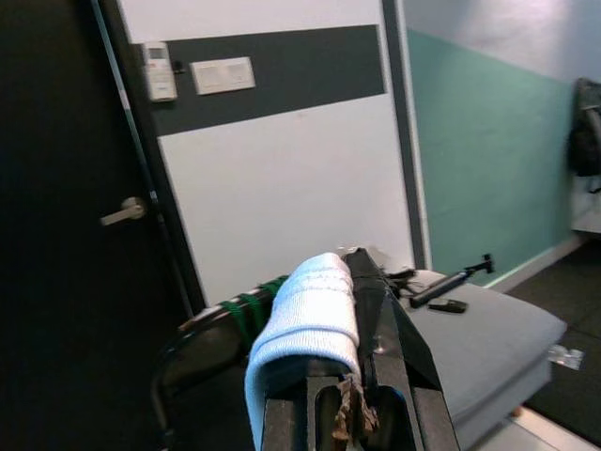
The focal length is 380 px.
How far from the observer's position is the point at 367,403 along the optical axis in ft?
0.21

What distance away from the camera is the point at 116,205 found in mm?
1001

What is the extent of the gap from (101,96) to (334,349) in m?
1.05

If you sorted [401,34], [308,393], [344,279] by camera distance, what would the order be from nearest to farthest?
[308,393]
[344,279]
[401,34]

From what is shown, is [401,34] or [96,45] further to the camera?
[401,34]

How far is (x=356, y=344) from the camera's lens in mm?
71

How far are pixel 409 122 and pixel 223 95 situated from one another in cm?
63.5

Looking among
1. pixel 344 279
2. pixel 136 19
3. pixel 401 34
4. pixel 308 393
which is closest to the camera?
pixel 308 393

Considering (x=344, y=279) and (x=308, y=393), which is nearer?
(x=308, y=393)

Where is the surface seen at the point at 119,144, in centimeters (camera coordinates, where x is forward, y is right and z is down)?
(96.9, -46.7, -18.8)

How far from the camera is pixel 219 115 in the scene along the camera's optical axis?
0.99 meters

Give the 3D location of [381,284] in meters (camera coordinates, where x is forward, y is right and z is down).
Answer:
(0.087, 0.019, 0.015)

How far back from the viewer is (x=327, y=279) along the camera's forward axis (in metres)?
0.09

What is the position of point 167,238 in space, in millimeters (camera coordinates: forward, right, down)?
(1026, -363, 56)

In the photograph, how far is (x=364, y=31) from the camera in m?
1.14

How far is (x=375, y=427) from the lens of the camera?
63 millimetres

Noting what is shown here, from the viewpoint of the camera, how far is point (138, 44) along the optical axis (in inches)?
35.31

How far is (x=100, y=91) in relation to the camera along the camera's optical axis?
928mm

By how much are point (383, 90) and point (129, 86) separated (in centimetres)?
74.2

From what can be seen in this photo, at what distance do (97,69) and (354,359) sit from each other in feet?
3.48

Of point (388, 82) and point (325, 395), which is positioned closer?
point (325, 395)
